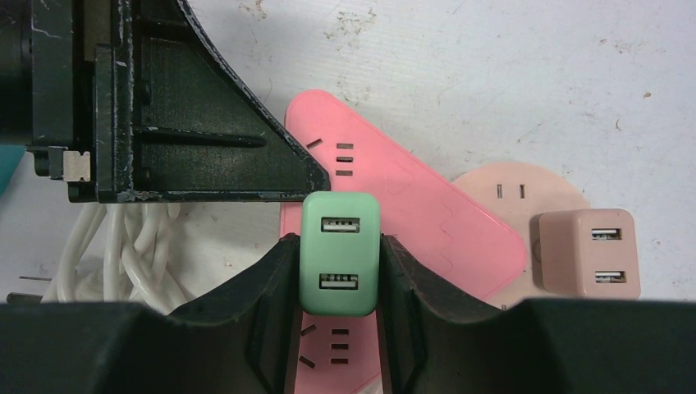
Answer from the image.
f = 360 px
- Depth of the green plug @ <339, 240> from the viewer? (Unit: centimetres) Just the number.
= 11.3
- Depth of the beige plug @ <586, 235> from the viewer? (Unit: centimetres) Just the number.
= 15.4
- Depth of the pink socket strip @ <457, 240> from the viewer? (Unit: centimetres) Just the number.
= 16.3
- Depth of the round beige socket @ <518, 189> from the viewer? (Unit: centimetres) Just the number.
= 19.7
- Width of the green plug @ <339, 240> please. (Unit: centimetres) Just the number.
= 2.5
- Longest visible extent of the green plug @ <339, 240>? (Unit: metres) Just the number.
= 0.039
